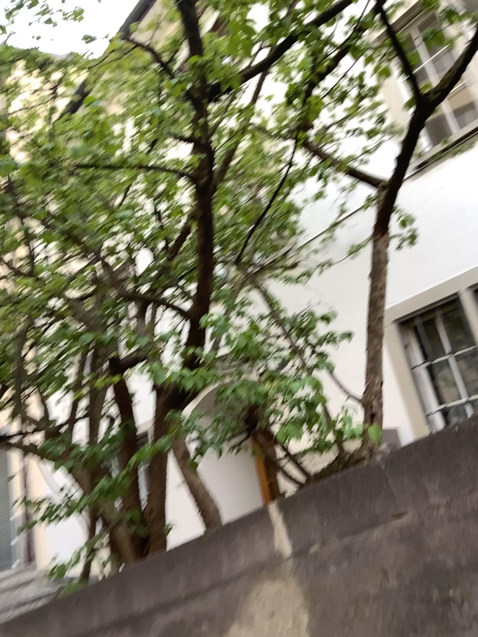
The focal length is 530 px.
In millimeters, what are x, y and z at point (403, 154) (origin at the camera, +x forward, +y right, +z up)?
(1816, 557, 554)

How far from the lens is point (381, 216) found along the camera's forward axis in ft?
6.68

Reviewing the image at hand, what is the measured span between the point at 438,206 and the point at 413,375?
150 centimetres

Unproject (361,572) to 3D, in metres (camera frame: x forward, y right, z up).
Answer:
(1.29, 0.29, -0.62)

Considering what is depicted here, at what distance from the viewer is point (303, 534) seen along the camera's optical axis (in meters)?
1.40

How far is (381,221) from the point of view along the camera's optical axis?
2.06m

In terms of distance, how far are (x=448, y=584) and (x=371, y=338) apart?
3.23ft

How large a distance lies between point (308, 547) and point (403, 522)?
27cm

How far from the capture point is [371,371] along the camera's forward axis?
1.91 m

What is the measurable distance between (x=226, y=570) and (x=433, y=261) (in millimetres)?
3691

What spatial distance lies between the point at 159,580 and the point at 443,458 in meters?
0.97

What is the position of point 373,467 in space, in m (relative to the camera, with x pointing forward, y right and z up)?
(1.32, 0.33, -0.37)

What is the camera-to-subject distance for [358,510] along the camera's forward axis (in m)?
1.33

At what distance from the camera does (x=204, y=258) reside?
6.78 ft

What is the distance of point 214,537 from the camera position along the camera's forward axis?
1559 millimetres

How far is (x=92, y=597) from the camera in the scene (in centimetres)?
184

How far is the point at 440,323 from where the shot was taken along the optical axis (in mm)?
4586
